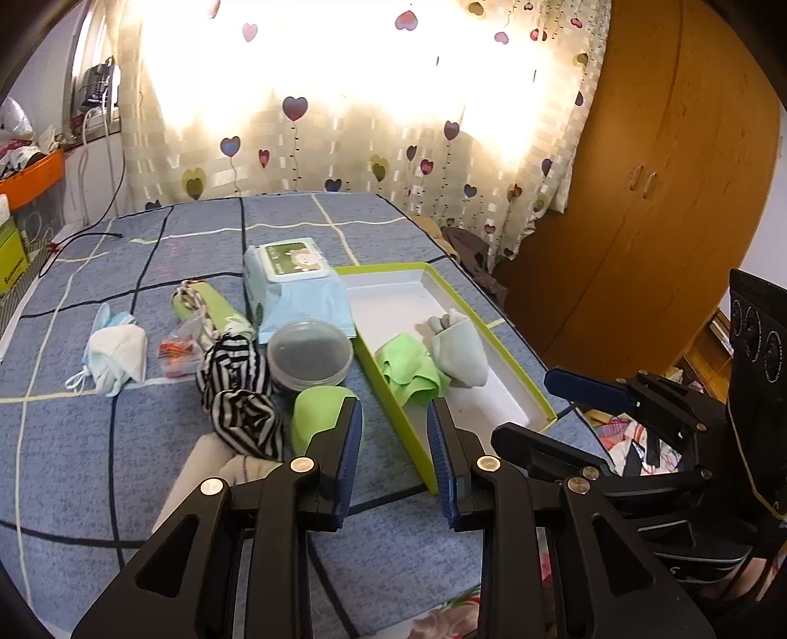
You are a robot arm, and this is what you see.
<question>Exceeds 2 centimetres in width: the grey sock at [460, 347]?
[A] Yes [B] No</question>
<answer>[A] Yes</answer>
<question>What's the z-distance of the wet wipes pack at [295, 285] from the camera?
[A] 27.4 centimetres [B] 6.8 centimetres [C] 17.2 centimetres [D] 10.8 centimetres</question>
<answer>[A] 27.4 centimetres</answer>
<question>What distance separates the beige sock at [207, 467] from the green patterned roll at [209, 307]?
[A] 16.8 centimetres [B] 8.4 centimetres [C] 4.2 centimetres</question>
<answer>[A] 16.8 centimetres</answer>
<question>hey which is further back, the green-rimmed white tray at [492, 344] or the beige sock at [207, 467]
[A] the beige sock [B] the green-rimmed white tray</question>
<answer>[B] the green-rimmed white tray</answer>
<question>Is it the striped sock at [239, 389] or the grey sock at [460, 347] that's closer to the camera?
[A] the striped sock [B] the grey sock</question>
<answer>[A] the striped sock</answer>
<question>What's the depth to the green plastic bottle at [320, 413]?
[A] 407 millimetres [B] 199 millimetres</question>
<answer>[B] 199 millimetres</answer>
